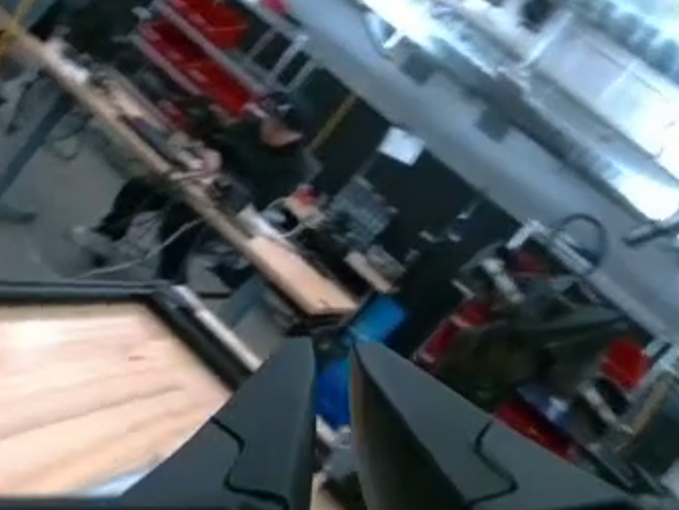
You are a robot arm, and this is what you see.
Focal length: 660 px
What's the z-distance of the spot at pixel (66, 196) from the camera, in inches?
131.7 in.
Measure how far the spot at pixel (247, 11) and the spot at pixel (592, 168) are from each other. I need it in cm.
217.1 cm.
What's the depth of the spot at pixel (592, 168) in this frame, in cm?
400.8 cm.
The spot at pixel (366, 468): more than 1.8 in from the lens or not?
Yep.
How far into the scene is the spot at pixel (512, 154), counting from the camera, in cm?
411.0 cm.
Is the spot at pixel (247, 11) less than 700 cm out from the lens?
Yep.
